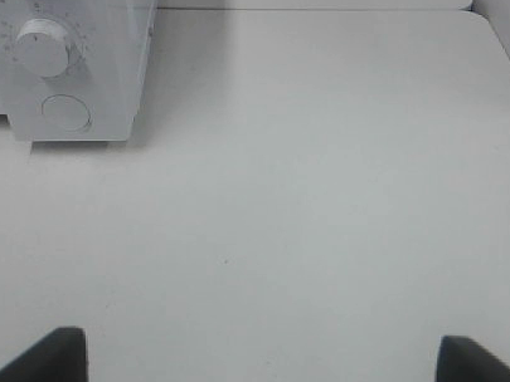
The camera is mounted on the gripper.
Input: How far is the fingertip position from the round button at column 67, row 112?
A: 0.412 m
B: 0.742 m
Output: A
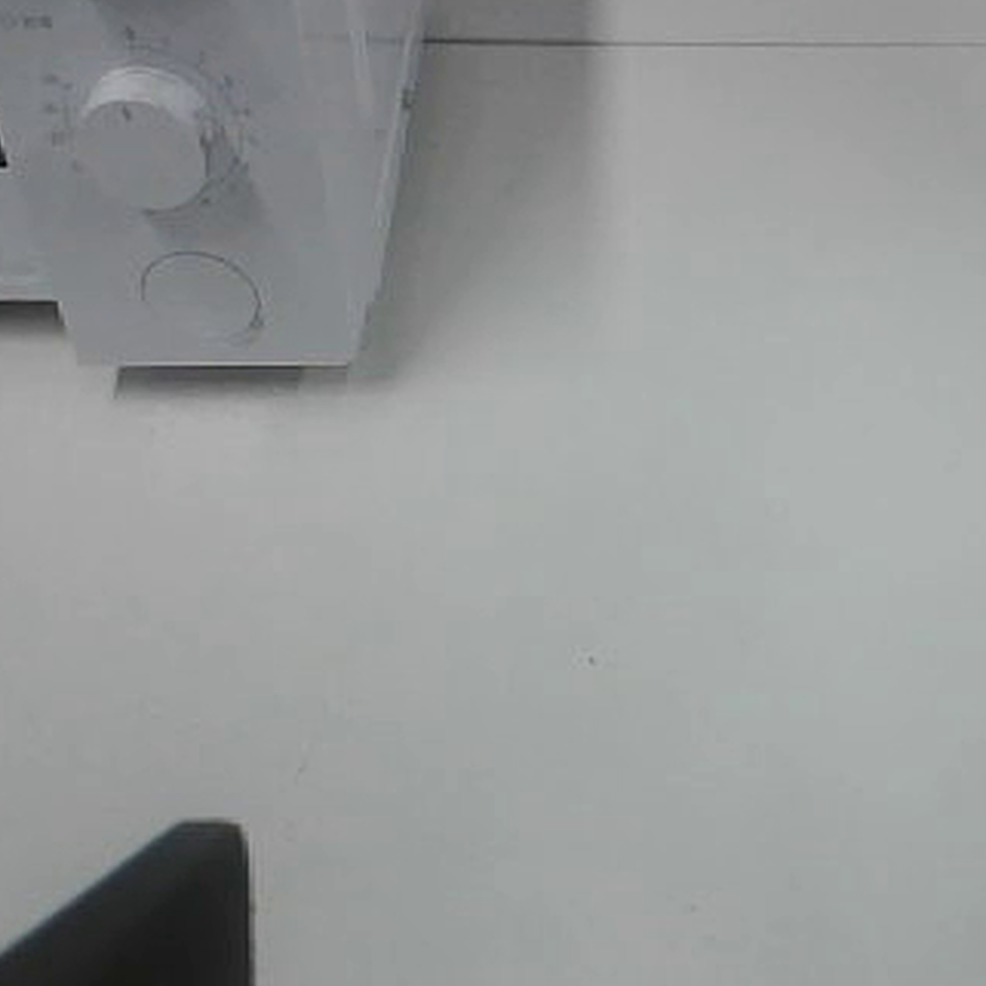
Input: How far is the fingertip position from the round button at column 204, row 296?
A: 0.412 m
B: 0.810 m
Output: A
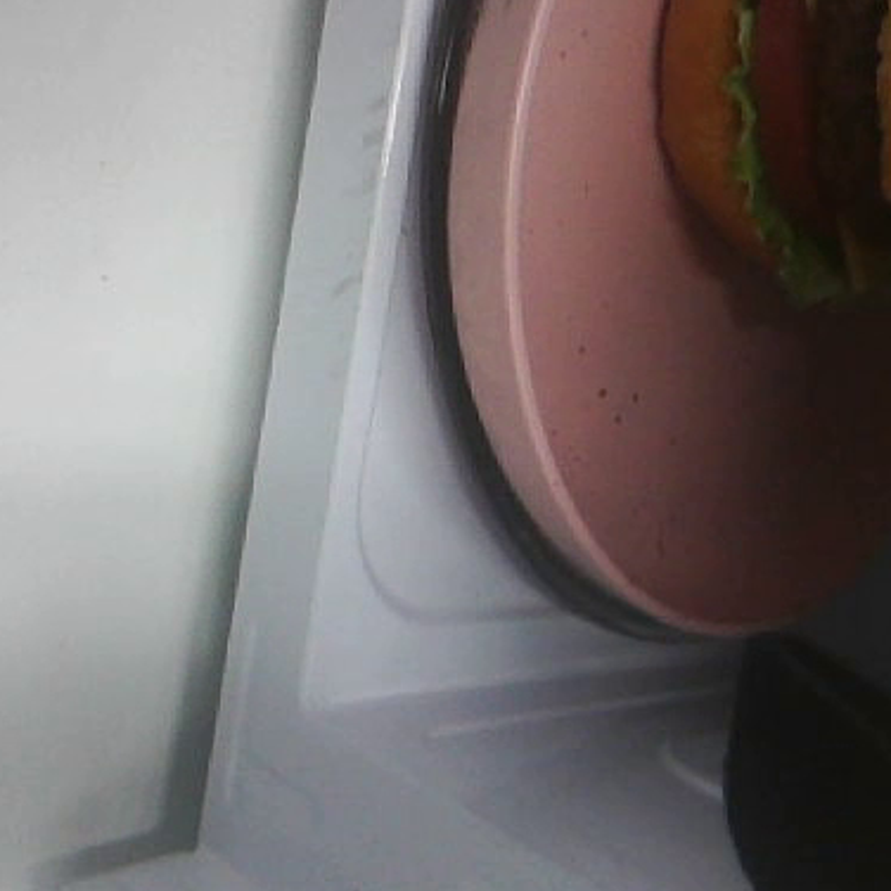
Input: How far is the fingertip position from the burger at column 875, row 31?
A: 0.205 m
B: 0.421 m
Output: A
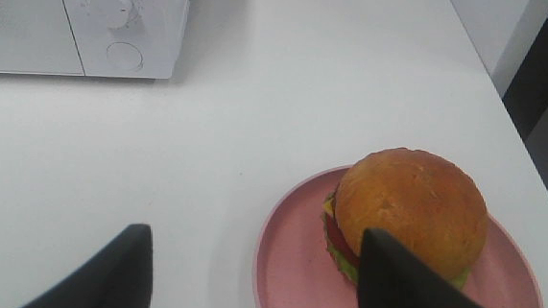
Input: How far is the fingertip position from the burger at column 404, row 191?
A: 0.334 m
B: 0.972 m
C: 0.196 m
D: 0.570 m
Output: C
